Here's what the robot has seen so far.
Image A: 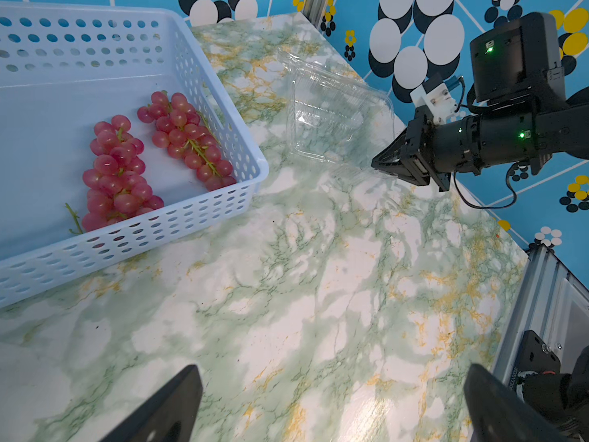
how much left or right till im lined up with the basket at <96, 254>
Left: 8.1 inches.
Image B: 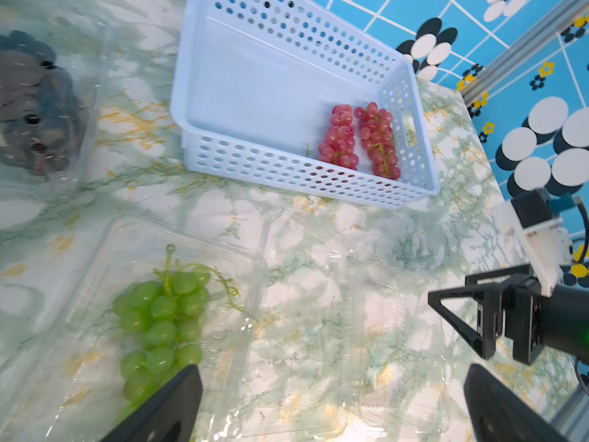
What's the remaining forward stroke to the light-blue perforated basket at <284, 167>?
About 9.2 inches.
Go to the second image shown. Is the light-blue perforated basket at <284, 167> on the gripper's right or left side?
Left.
